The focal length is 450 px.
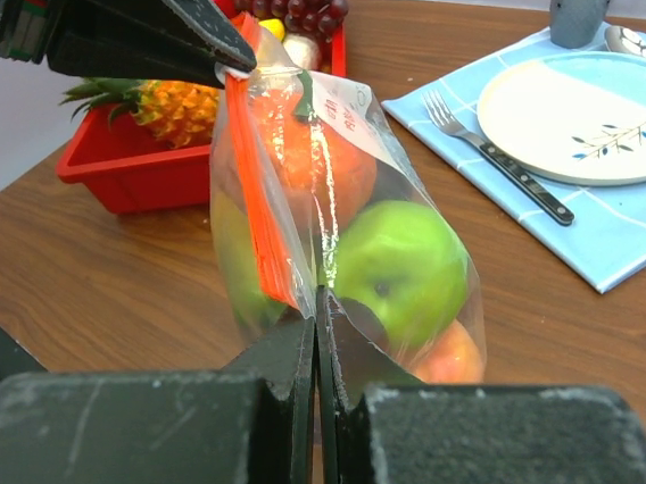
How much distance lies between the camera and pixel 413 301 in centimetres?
17.0

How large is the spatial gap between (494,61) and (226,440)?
1.949ft

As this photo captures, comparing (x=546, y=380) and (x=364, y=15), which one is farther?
(x=364, y=15)

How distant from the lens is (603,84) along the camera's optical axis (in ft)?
1.532

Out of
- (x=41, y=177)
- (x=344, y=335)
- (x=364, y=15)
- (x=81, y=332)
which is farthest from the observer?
(x=364, y=15)

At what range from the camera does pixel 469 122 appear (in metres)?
0.479

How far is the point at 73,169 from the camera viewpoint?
1.400 feet

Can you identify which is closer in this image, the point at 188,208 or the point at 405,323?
the point at 405,323

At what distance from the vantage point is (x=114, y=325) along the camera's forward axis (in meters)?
0.398

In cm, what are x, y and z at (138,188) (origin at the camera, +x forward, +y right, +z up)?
(44.8, -18.6, 5.4)

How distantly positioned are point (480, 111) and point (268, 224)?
40.0cm

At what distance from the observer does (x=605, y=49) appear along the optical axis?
51.3 cm

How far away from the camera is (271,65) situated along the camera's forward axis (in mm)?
208

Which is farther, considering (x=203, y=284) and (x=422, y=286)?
(x=203, y=284)

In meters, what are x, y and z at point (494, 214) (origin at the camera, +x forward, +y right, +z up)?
(0.397, 0.152, 0.025)

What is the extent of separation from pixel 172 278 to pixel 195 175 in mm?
102

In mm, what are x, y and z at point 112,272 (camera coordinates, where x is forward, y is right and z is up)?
(441, -210, -30)

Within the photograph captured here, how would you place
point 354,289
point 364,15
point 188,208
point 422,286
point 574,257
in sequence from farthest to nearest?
point 364,15 → point 188,208 → point 574,257 → point 422,286 → point 354,289

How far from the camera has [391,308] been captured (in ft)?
0.528

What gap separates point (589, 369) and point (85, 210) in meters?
0.517

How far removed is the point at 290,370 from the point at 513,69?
525 millimetres

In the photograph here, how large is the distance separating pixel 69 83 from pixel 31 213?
0.200m

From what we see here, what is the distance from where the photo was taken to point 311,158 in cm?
16.1
